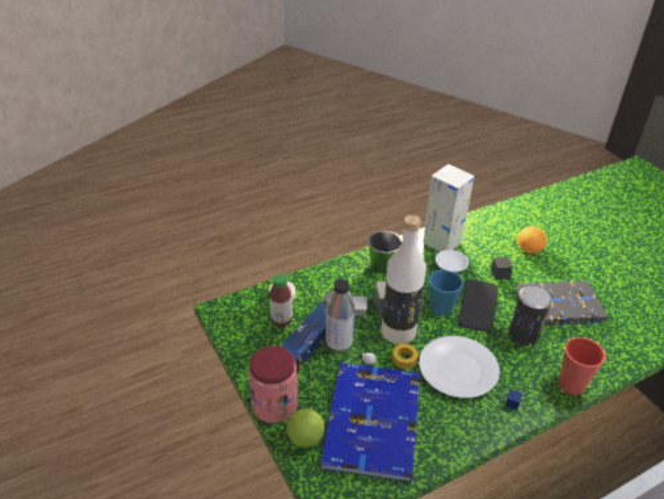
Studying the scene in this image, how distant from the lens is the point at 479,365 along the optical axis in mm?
1322

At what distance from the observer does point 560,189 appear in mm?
1837

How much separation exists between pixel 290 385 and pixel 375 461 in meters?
0.202

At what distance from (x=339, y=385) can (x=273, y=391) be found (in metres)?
0.167

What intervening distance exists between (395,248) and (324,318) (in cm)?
28.7

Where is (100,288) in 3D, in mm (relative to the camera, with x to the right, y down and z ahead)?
(-932, 156, 2609)

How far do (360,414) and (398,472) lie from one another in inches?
5.36

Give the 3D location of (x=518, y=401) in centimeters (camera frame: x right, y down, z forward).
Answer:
(35.9, 29.1, 122.9)

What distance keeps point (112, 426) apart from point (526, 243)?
4.706ft

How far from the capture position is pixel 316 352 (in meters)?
1.346

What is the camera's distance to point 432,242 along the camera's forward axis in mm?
1612

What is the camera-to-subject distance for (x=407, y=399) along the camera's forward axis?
123.8 cm

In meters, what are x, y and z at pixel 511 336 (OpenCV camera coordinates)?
(0.385, 0.188, 1.378)

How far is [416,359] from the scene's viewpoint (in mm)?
1318

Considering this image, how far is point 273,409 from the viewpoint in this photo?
3.859 feet

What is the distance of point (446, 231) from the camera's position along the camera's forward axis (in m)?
1.562

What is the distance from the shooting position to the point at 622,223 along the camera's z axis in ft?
5.637

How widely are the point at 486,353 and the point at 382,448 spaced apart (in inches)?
12.76
